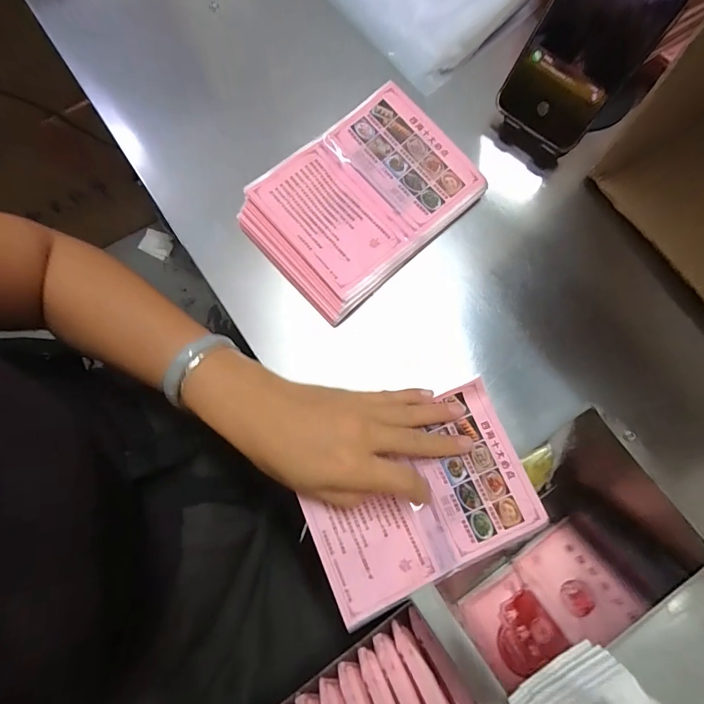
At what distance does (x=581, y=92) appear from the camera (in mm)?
283

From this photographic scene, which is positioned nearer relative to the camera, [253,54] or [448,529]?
[448,529]

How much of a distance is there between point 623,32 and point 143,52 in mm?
598

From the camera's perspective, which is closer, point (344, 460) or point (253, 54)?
point (344, 460)

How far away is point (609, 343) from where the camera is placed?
0.29 metres

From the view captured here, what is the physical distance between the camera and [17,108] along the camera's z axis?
70.7 centimetres

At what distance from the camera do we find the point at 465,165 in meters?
0.31

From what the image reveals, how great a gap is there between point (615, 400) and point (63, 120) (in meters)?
1.05

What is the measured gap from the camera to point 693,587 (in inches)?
9.99

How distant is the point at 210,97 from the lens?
26.07 inches

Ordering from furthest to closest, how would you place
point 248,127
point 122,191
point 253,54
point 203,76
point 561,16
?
point 122,191 → point 248,127 → point 203,76 → point 253,54 → point 561,16

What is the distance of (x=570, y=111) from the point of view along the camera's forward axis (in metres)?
0.29

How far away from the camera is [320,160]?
315 millimetres

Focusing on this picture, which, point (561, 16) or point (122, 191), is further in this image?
point (122, 191)

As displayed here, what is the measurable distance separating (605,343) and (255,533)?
381 millimetres

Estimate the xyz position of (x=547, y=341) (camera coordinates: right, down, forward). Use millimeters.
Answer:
(156, -9, 297)

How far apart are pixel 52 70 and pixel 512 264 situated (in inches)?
34.32

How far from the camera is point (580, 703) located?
0.696 feet

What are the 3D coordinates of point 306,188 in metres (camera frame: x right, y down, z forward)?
(-0.038, -0.136, 0.310)

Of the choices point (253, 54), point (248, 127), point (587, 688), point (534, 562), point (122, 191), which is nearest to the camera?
point (587, 688)

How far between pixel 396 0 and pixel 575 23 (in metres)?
0.25

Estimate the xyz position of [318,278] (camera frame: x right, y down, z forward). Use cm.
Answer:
(-2.7, -5.8, 29.4)

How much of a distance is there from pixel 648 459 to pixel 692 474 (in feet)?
0.11
